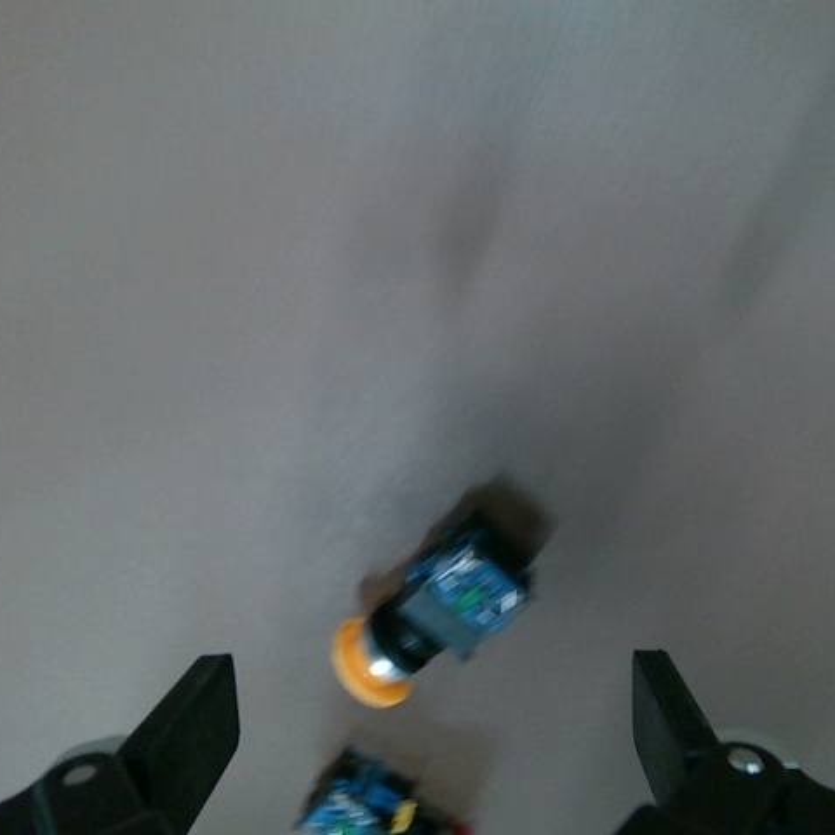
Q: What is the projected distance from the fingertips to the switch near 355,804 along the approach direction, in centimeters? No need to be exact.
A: Close to 12 cm.
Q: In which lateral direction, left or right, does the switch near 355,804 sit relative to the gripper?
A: The switch near 355,804? left.
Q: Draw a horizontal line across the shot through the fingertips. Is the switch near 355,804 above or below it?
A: The switch near 355,804 appears below the fingertips in the shot.
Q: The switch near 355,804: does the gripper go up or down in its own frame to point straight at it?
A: The gripper should go down.
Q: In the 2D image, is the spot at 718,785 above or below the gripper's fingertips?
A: The spot at 718,785 appears below the gripper's fingertips in the 2D image.
